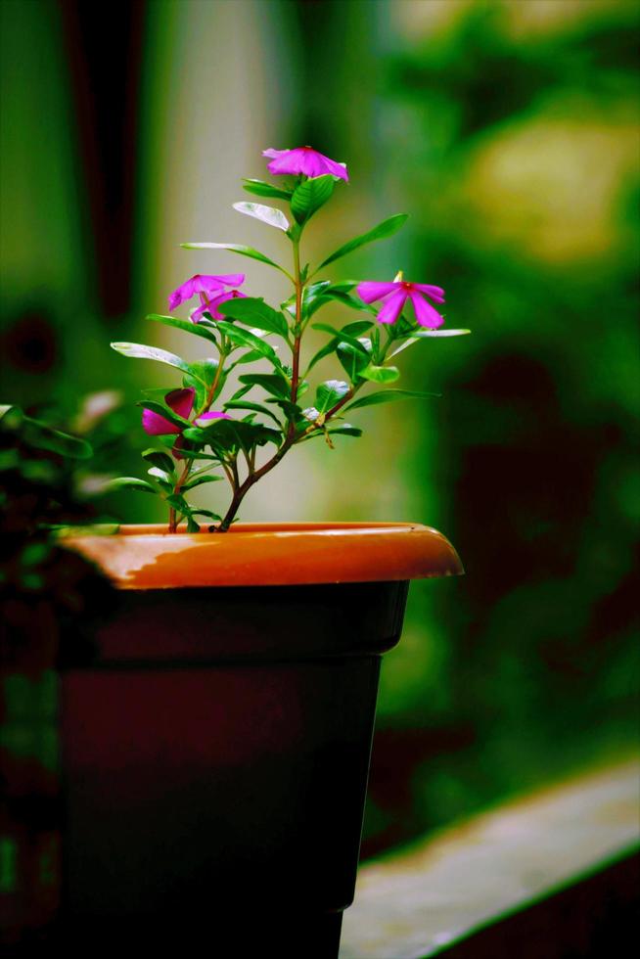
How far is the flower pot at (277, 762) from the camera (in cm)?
233.8
